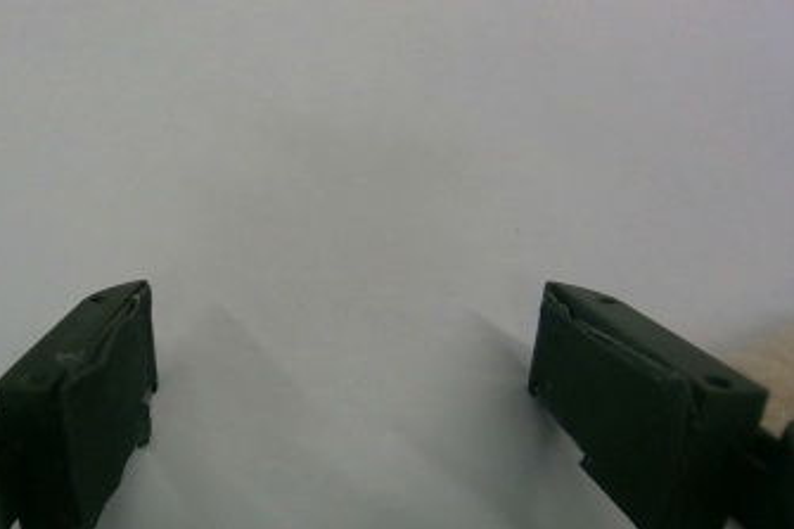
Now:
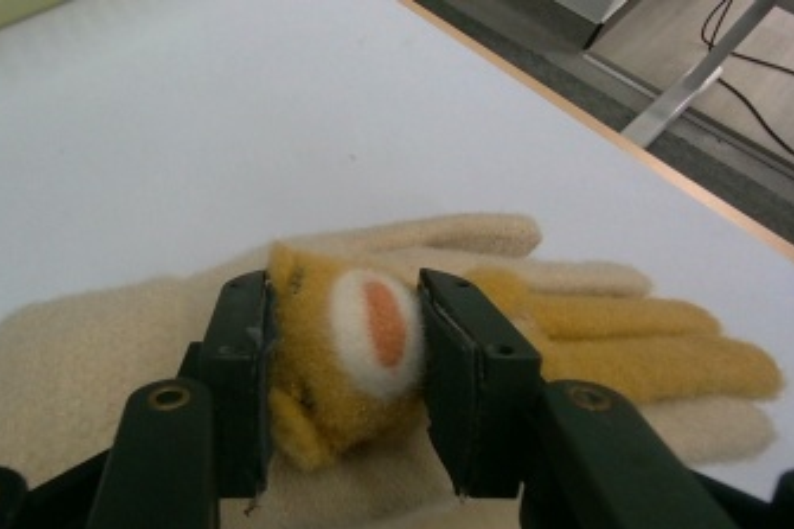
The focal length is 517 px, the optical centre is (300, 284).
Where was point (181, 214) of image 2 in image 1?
out of view
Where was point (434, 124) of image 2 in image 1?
out of view
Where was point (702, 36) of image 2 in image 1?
out of view
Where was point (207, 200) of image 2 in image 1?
out of view
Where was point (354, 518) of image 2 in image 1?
out of view
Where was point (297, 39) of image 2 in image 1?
out of view
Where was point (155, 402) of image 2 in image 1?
on the gripper
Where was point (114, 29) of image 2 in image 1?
out of view
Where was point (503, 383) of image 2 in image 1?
on the gripper
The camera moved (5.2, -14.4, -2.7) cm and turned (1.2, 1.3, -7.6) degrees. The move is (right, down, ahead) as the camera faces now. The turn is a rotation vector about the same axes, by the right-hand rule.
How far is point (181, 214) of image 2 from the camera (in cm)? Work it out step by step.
Same point in image 1: out of view, so can't triangulate
Depth by eye ≈ 24.6 cm
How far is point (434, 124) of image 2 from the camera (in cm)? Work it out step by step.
Same point in image 1: out of view, so can't triangulate
Depth by eye ≈ 29.5 cm
